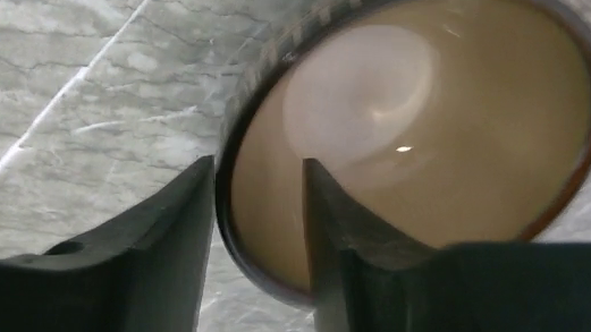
Nudging the tan bowl located at 447,92 so it sits nearer the image's vertical centre line means moving it which way, left or right? Answer: left
After a pan to centre the tan bowl located at 447,92 that goes twice as far as needed, on which side of centre does the tan bowl located at 447,92 end up, left or right? Answer: left
